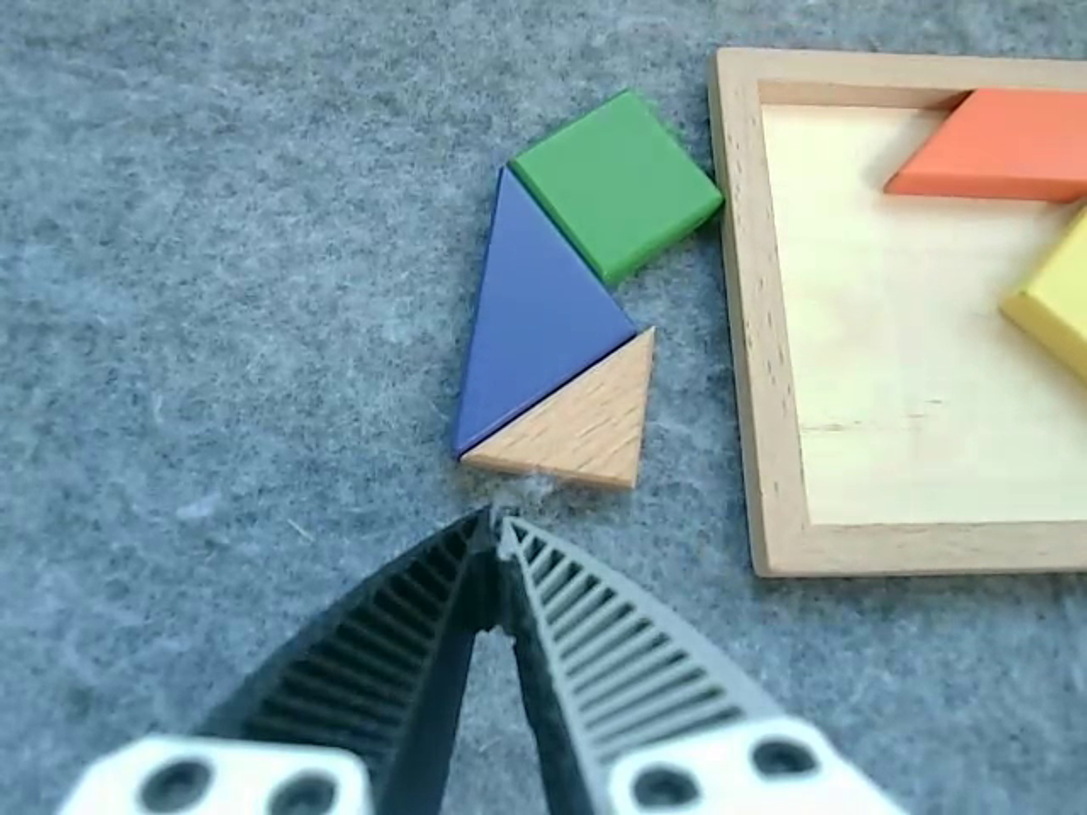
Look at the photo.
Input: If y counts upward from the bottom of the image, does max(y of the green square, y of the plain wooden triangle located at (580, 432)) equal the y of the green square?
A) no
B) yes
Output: B)
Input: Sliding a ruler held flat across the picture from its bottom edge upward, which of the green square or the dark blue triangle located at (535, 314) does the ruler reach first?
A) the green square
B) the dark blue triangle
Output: B)
